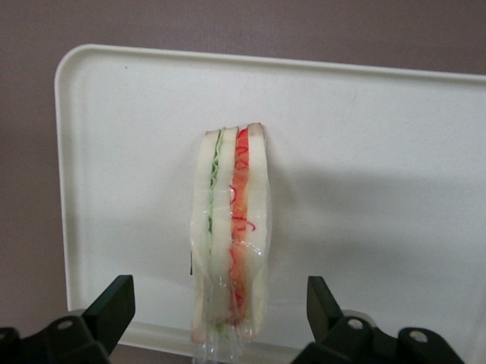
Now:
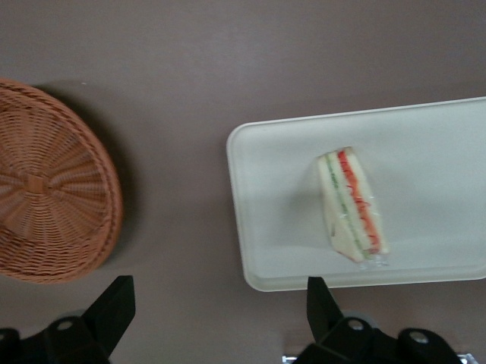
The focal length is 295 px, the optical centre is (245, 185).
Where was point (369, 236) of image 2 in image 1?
[230, 289]
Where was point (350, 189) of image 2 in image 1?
[231, 193]
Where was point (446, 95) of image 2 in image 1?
[439, 66]
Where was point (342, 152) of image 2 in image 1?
[246, 130]
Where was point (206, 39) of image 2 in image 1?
out of view
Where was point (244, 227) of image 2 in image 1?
[78, 228]
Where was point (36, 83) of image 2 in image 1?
out of view
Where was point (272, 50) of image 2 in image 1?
out of view
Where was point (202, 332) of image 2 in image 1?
out of view
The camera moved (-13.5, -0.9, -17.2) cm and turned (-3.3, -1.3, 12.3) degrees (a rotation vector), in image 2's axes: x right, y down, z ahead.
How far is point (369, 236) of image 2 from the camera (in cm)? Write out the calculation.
In image 1: (230, 289)
Lens distortion: small
Corrected for the turn = (230, 289) rotated by (3.3, 1.3, -12.3) degrees = (257, 270)
Shift in x = 257 − 369 = -112 px
Pixels from centre = 257 − 245 = 12 px
Depth = (focal length × move right − pixels from centre × move ahead) / shift = (295 × (-13.5) − 12 × (-17.2)) / (-112) = (-3982.5 − (-206.4)) / (-112) = -3776.1 / (-112) = 33.7 cm
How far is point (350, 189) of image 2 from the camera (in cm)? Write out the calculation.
In image 1: (231, 193)
Lens distortion: small
Corrected for the turn = (231, 193) rotated by (3.3, 1.3, -12.3) degrees = (238, 178)
Shift in x = 238 − 350 = -112 px
Pixels from centre = 238 − 245 = -7 px
Depth = (focal length × move right − pixels from centre × move ahead) / shift = (295 × (-13.5) − (-7) × (-17.2)) / (-112) = (-3982.5 − 120.4) / (-112) = -4102.9 / (-112) = 36.6 cm
